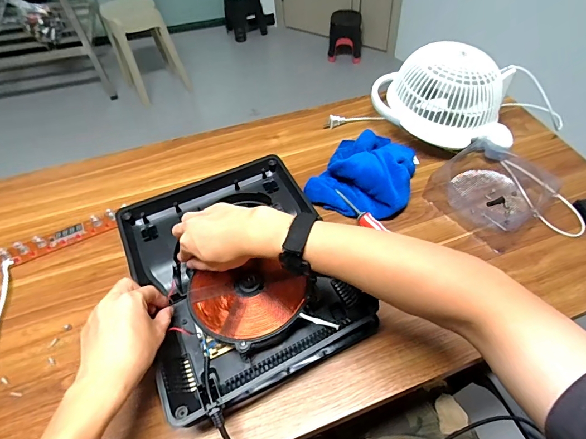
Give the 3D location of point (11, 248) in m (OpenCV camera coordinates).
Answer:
(-0.437, 0.046, 0.623)

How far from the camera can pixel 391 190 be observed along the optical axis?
1.936 ft

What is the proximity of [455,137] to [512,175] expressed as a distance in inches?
5.10

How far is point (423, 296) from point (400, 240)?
0.057 m

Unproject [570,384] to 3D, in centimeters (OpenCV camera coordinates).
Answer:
(19.1, 11.4, 23.5)

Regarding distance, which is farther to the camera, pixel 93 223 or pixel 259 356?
pixel 93 223

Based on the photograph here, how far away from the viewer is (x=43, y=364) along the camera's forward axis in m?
0.513

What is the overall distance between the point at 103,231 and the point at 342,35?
8.107 ft

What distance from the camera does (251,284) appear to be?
1.633 feet

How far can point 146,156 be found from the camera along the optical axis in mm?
771

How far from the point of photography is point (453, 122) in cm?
67.8

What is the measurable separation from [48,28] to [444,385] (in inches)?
101.22

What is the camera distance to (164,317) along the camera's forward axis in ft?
1.513

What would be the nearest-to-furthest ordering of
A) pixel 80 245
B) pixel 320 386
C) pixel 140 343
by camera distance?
pixel 140 343
pixel 320 386
pixel 80 245

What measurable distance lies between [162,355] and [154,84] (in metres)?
2.287

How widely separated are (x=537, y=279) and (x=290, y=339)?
0.374m

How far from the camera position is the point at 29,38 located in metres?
2.159

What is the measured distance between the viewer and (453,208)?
2.022ft

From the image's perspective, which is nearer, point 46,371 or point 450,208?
point 46,371

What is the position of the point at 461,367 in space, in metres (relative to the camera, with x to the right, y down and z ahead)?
(0.212, 0.187, 0.442)

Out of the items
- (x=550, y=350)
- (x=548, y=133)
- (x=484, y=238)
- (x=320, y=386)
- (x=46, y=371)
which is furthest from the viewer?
(x=548, y=133)

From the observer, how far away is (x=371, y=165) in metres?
0.601

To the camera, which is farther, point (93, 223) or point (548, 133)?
point (548, 133)
